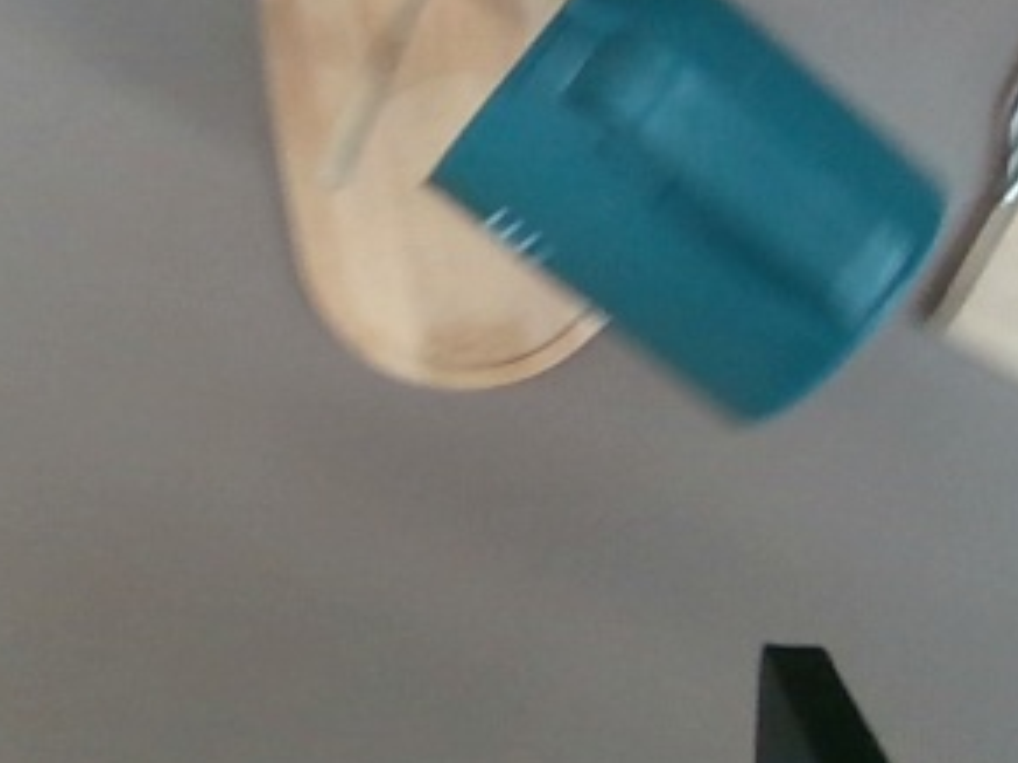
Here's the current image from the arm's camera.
width of the dark teal cup? Roughly is fine.
=> Around 0.09 m.
